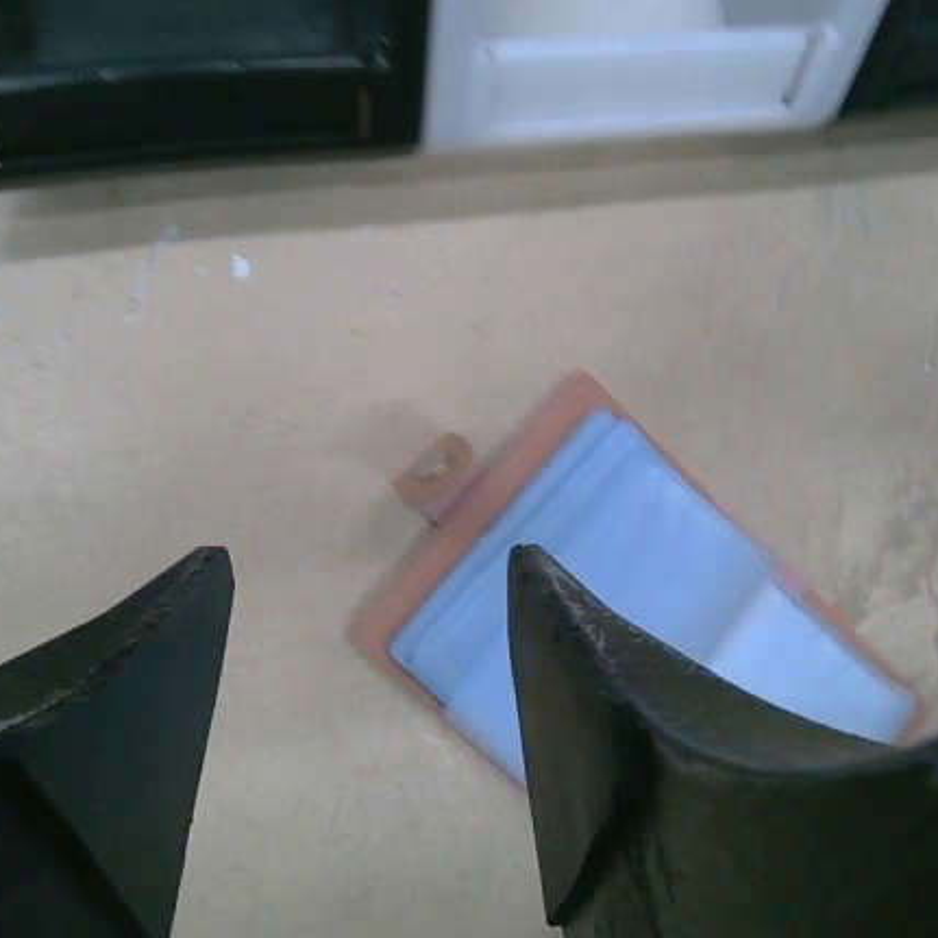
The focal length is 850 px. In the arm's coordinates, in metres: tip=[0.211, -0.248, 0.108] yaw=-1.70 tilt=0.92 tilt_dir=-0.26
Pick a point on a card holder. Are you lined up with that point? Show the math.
Card holder: pixel (621, 569)
Spot straight below the gripper: (325, 536)
Error right in the picture ≈ 0.086 m
Error up in the picture ≈ -0.009 m
Picture right, in the arm's axes = (cos(yaw), sin(yaw)) = (cos(-1.70), sin(-1.70)) = (-0.129, -0.992)
Picture up, in the arm's axes = (-sin(yaw), cos(yaw)) = (0.992, -0.129)
Move = error right × picture right + error up × picture up = 0.086 × (-0.129, -0.992) + (-0.009) × (0.992, -0.129) = (-0.020, -0.084) m
Goal = tip + move = (0.211, -0.248) + (-0.020, -0.084) = (0.191, -0.332) m
Distance to move = √((-0.020)² + (-0.084)²) = 0.086 m
Lined up (within 0.02 m)? 0.086 ≥ 0.02, so no
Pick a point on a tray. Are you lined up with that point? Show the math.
Tray: pixel (643, 81)
Spot straight below the gripper: (325, 536)
Error right in the picture ≈ 0.078 m
Error up in the picture ≈ 0.120 m
Picture right, in the arm's axes = (cos(yaw), sin(yaw)) = (cos(-1.70), sin(-1.70)) = (-0.129, -0.992)
Picture up, in the arm's axes = (-sin(yaw), cos(yaw)) = (0.992, -0.129)
Move = error right × picture right + error up × picture up = 0.078 × (-0.129, -0.992) + 0.120 × (0.992, -0.129) = (0.109, -0.093) m
Goal = tip + move = (0.211, -0.248) + (0.109, -0.093) = (0.320, -0.341) m
Distance to move = √(0.109² + (-0.093)²) = 0.143 m
Lined up (within 0.02 m)? 0.143 ≥ 0.02, so no
